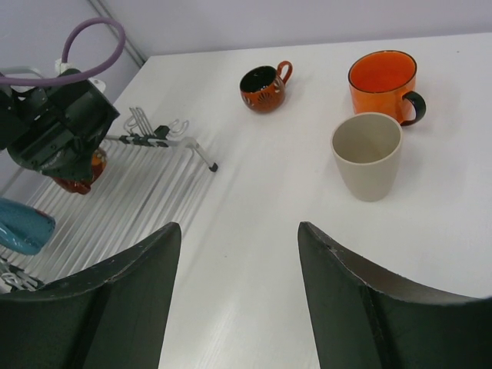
from the fingertips, is the handle at column 412, row 96 under 800 millimeters away
(yes/no) yes
How far ahead of the fingertips is the mug at column 381, row 77, measured along the gripper's pointing direction? Give it in mm. 339
Lateral offset, tool tip to the mug at column 381, row 77? Give it in mm. Count right as positive. 211
